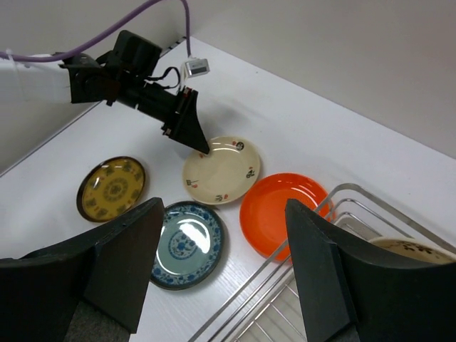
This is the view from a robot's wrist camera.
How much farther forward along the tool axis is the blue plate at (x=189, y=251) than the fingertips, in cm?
11

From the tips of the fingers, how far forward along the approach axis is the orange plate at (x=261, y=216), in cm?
16

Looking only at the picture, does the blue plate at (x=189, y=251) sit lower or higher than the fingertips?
lower

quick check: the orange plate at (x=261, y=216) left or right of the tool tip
right

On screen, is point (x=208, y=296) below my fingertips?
yes

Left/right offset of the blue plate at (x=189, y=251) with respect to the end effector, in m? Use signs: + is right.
-0.07

